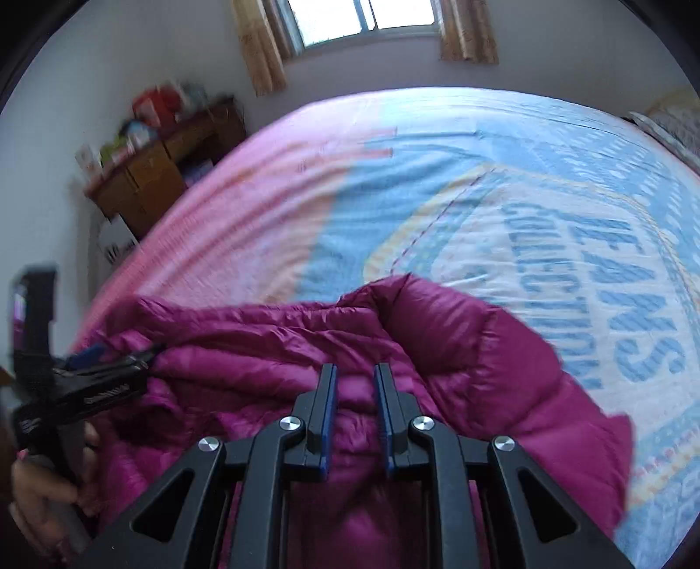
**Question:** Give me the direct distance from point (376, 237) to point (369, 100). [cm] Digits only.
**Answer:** 73.4

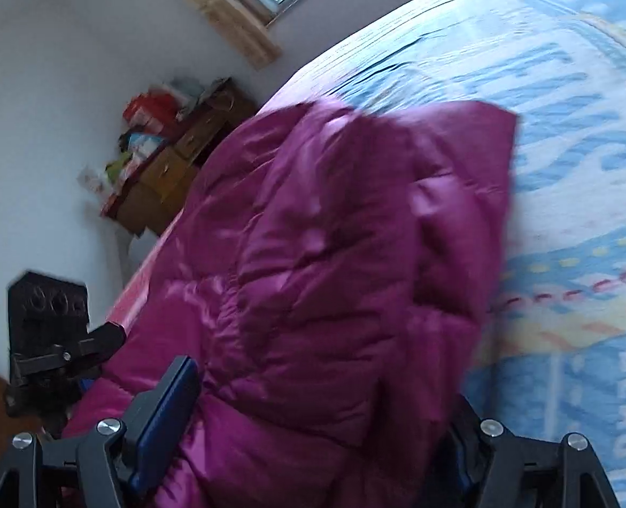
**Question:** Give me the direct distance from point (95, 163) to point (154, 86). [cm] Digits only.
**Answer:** 69.0

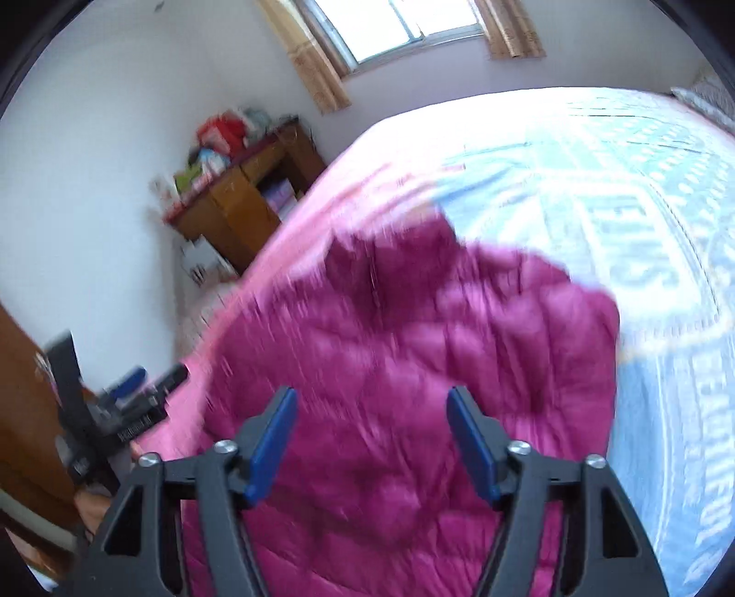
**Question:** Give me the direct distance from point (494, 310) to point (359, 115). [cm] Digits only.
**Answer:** 206.0

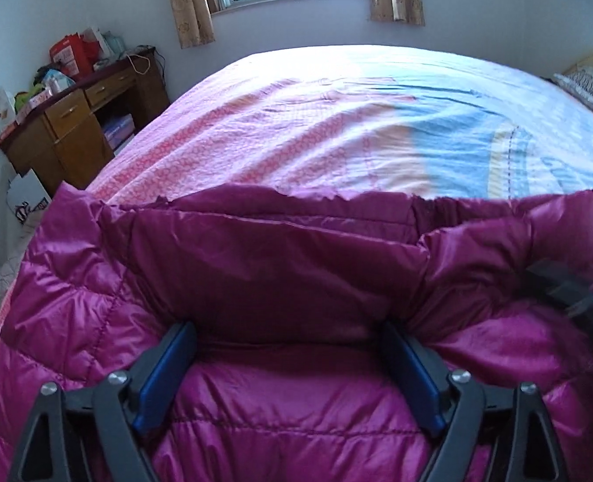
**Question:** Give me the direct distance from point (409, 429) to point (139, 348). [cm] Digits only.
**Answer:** 11.2

